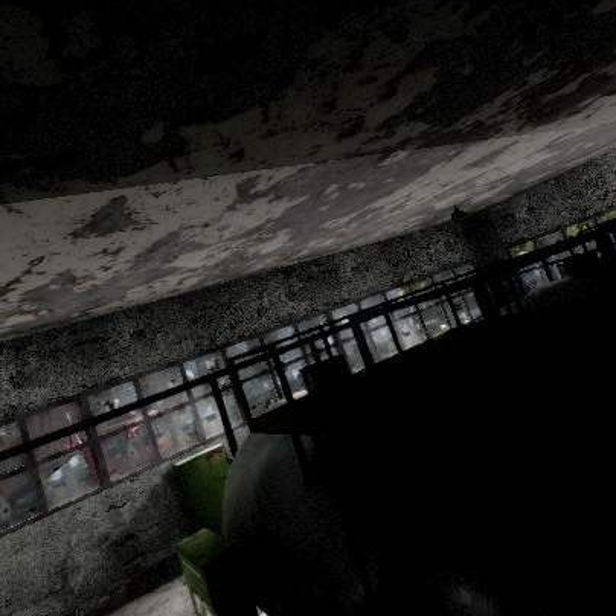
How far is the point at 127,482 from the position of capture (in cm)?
1319

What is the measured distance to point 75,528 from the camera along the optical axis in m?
12.5

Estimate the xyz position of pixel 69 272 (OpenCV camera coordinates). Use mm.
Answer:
(-3927, -635, 8106)

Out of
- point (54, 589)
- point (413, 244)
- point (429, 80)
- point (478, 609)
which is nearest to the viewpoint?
point (478, 609)

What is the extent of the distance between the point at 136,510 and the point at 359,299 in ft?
31.1

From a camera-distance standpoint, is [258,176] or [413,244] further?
[413,244]

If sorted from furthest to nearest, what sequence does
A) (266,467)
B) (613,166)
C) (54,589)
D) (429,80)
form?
(613,166), (54,589), (266,467), (429,80)

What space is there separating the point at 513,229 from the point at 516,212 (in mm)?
739

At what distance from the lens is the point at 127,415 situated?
19.6m

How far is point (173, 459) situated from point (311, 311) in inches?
245

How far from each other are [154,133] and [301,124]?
65.4 inches

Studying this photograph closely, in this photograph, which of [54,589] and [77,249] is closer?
[77,249]

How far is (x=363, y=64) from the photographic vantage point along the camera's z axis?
437 cm

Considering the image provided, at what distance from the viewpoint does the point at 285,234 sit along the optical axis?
1111cm

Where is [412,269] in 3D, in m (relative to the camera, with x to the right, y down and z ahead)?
(4.19, -1.64, 19.33)

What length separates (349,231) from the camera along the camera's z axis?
13.8m

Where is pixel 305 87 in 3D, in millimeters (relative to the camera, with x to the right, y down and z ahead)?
(-19, -2112, 4442)

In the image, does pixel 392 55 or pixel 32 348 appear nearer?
pixel 392 55

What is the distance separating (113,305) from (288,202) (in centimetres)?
658

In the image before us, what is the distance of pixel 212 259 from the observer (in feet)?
36.7

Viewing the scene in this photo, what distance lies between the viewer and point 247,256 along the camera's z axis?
12349 mm

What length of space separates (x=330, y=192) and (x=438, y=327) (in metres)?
38.3

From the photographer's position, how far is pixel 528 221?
1948cm
